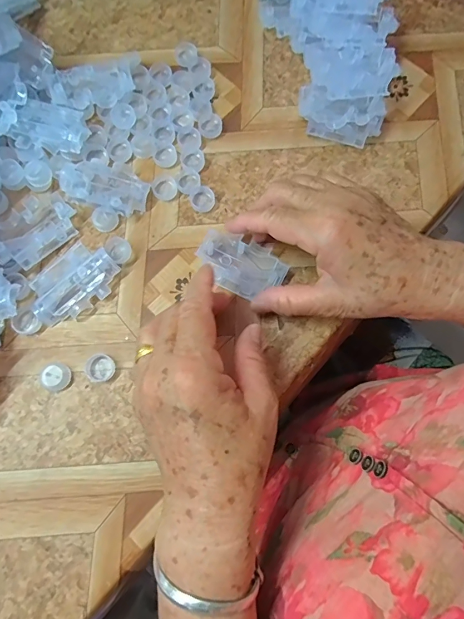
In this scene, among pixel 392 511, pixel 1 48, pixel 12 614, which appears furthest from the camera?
pixel 1 48

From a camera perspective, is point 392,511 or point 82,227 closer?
point 392,511

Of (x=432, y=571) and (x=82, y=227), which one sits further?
(x=82, y=227)

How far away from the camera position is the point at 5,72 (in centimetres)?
31.5

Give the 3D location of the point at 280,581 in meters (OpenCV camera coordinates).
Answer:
(0.029, 0.166, 0.239)

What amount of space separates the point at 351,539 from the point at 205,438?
11.0 centimetres

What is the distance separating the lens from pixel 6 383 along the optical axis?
0.952 ft

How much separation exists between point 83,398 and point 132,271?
0.104 m

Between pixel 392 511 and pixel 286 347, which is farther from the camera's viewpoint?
pixel 286 347

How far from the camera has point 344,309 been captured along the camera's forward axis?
0.870 ft

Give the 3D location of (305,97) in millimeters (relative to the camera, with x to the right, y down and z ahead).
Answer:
(61, -175, 323)

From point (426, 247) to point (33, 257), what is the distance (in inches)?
11.31

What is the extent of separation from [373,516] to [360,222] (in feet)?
0.589

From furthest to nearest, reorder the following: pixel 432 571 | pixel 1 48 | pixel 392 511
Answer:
pixel 1 48, pixel 392 511, pixel 432 571

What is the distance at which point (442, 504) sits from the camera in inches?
8.22

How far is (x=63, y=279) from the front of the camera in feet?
0.974

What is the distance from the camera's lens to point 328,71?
0.314 metres

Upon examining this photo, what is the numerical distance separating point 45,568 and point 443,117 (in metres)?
0.476

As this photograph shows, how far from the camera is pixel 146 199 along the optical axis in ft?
1.065

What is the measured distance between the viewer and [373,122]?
0.333 metres

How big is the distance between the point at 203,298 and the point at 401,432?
16.7cm

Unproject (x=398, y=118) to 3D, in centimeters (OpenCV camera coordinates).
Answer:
(14.8, -17.0, 35.0)

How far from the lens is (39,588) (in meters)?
0.259
